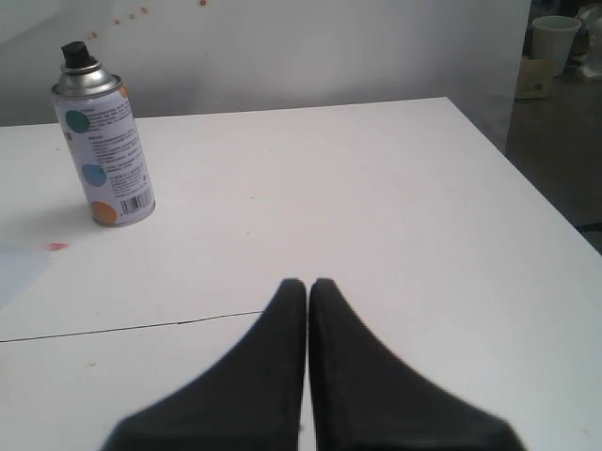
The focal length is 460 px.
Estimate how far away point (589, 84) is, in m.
3.062
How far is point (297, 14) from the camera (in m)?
0.677
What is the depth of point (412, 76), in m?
0.729
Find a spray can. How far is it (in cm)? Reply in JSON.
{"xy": [102, 153], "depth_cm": 41.2}
